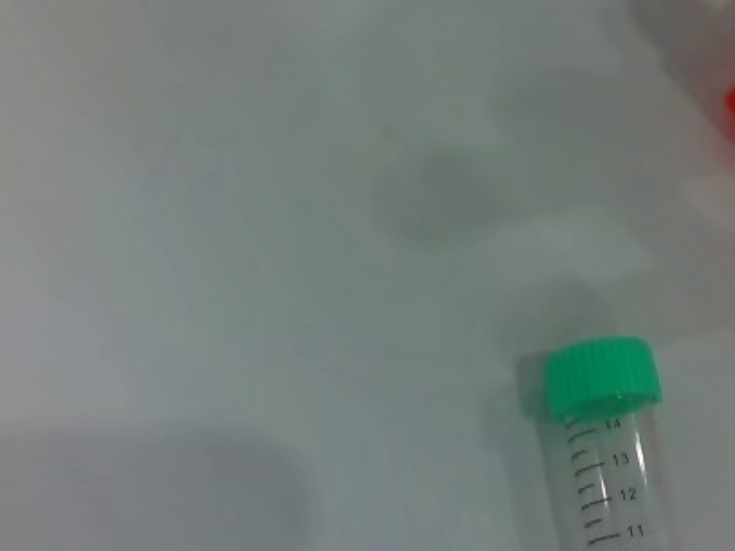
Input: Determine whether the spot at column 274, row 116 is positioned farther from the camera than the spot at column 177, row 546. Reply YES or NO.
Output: YES
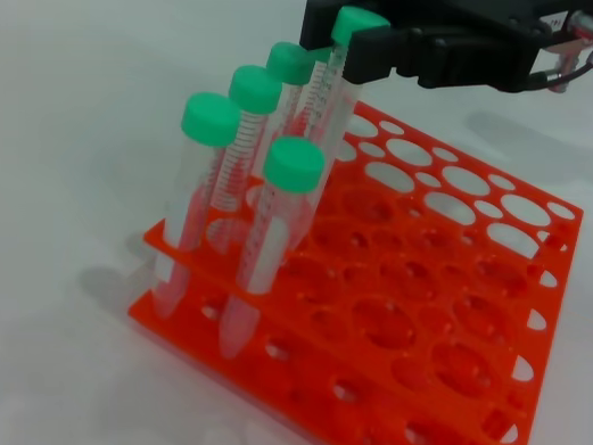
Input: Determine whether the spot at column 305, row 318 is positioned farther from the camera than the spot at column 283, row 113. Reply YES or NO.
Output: NO
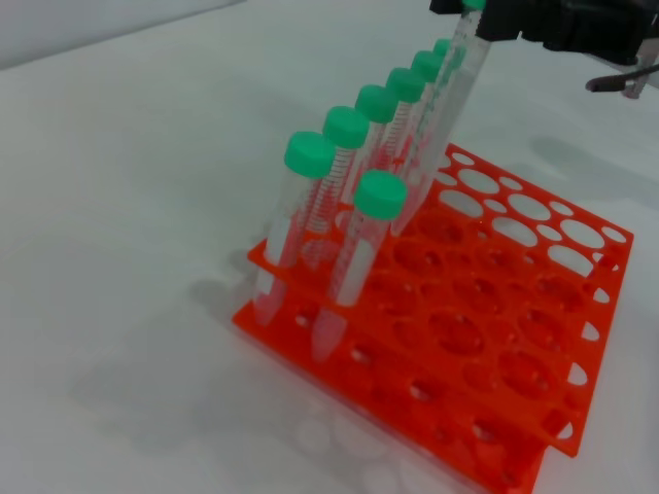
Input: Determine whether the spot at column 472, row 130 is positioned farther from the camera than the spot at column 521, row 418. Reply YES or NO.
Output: YES
